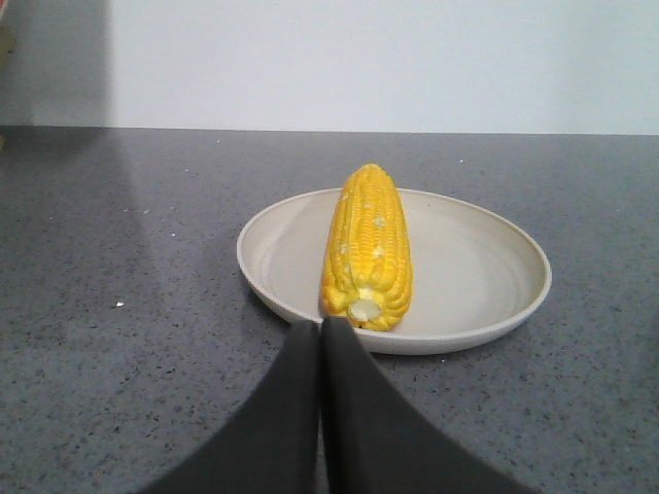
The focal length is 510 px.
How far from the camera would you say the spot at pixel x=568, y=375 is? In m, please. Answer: approx. 0.261 m
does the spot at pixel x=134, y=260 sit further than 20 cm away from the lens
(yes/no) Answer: yes
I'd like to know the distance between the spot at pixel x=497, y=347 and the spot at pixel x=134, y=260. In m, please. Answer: approx. 0.240 m
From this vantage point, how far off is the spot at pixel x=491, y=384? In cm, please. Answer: approx. 25.2 cm
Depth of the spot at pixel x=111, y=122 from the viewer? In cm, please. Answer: approx. 65.3 cm
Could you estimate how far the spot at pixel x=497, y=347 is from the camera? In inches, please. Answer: approx. 10.9 in
